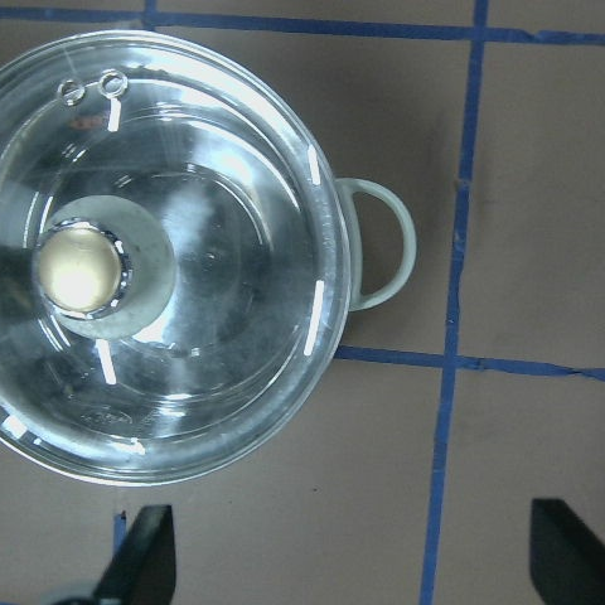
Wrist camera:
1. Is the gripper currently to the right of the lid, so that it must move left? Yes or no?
Yes
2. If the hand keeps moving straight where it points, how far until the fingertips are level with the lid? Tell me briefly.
About 10.4 centimeters.
